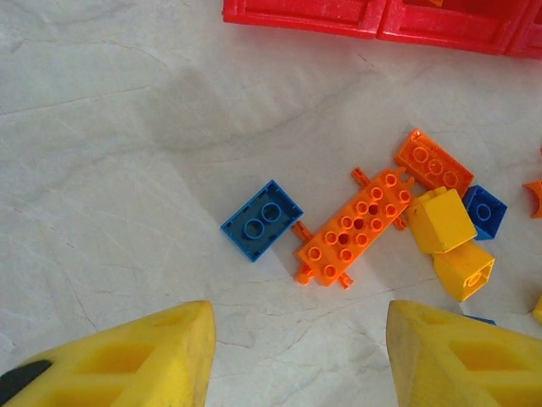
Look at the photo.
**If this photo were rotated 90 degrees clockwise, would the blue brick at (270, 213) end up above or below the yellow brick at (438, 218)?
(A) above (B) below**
A

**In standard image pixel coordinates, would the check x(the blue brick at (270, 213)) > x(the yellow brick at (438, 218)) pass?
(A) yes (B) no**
B

